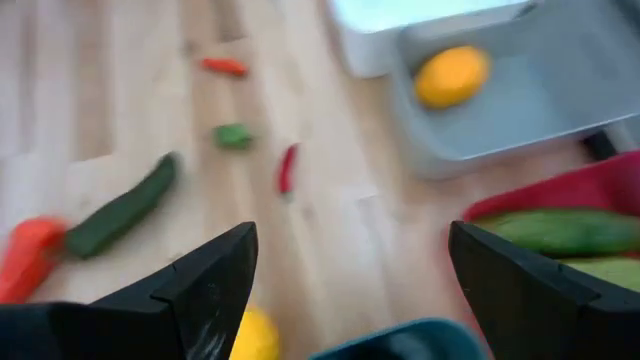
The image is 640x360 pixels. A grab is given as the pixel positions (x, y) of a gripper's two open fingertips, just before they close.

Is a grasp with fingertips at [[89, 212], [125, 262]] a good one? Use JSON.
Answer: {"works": true}

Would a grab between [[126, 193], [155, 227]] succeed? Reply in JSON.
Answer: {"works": true}

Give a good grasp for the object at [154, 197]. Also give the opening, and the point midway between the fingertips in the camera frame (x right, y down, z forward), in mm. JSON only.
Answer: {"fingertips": [[134, 175], [137, 259]], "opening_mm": 86, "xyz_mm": [-185, 33, 319]}

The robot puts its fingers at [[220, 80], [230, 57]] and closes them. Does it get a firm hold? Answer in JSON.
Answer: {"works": true}

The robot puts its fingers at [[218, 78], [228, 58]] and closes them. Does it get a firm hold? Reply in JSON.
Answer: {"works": true}

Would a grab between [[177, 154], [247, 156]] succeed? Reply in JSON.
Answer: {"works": false, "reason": "slips"}

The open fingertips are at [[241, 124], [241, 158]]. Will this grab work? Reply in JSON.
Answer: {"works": true}

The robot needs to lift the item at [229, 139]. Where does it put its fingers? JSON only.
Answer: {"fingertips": [[232, 159], [236, 122]]}

